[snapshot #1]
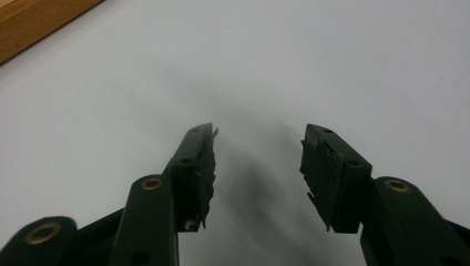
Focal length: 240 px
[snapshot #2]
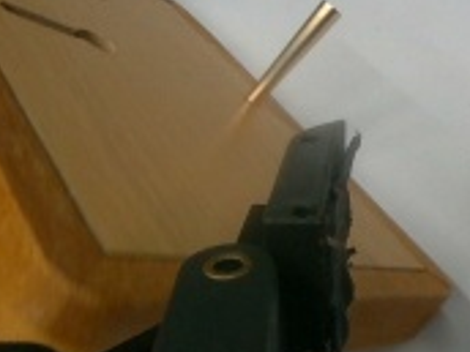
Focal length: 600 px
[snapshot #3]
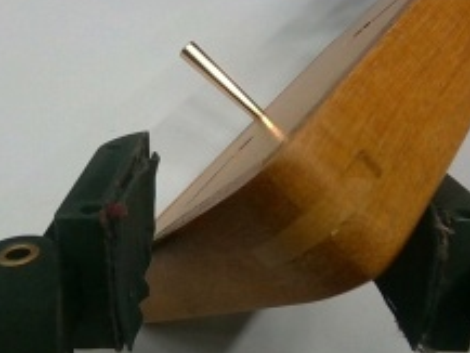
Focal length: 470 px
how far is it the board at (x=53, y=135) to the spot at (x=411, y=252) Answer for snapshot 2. My estimate is 10.4 centimeters.
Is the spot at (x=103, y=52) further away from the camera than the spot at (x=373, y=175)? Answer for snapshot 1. yes
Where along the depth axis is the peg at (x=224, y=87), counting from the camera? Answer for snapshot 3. About 21.3 centimeters.
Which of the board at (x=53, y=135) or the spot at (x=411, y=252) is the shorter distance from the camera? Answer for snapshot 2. Pretty sure it's the board at (x=53, y=135).
